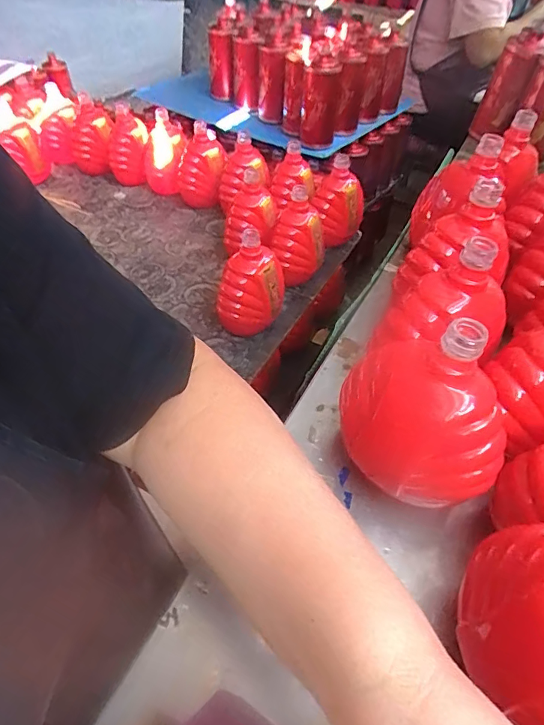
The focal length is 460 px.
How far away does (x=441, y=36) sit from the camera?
107.0 centimetres

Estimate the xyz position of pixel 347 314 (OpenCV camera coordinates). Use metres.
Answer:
(0.092, -0.058, 0.554)

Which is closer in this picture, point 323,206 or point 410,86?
point 323,206

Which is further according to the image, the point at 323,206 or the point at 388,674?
the point at 323,206

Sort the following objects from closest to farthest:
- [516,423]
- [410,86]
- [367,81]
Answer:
1. [516,423]
2. [367,81]
3. [410,86]

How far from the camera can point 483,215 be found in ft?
1.510

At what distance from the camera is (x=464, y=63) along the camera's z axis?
3.533 feet

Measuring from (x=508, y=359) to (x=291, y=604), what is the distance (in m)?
0.285

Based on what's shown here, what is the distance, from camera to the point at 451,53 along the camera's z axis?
1087 millimetres

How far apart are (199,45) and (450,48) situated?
4.368 feet

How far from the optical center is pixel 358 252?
1.593 metres

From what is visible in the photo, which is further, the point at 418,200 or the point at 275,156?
the point at 275,156

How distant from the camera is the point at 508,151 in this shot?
59.7 centimetres

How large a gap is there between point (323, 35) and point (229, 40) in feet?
0.783

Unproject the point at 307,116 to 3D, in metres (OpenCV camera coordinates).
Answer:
(0.082, -0.572, 1.067)

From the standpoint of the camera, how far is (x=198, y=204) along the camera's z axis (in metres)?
1.042

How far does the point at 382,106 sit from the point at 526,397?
102.1 centimetres

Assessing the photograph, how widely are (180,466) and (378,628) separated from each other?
0.132 meters

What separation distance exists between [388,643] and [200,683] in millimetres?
194

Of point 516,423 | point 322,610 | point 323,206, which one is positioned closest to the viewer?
point 322,610

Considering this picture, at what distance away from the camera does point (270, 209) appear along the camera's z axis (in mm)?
859

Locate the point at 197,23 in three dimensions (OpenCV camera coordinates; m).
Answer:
(-0.311, -1.425, 1.930)

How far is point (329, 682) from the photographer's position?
0.173 m
